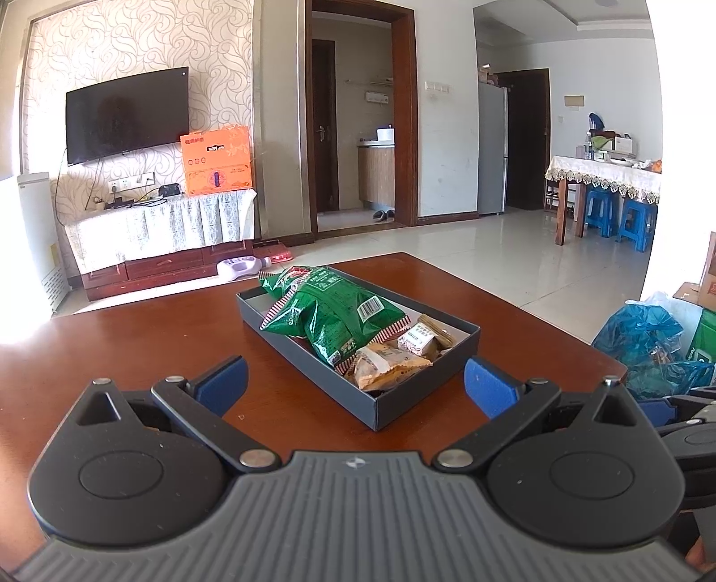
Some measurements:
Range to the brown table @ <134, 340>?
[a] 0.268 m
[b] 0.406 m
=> [b] 0.406 m
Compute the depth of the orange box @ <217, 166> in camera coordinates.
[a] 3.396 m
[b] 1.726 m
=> [b] 1.726 m
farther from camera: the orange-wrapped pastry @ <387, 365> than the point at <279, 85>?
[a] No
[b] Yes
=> [a] No
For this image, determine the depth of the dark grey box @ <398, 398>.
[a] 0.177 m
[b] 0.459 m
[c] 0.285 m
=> [c] 0.285 m
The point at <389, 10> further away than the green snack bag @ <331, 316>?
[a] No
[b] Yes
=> [b] Yes
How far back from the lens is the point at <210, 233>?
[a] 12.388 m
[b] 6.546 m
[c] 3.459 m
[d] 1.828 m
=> [d] 1.828 m
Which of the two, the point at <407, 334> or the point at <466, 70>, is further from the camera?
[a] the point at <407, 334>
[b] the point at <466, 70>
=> [b] the point at <466, 70>
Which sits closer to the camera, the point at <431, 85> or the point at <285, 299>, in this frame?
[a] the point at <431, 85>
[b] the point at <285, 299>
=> [b] the point at <285, 299>
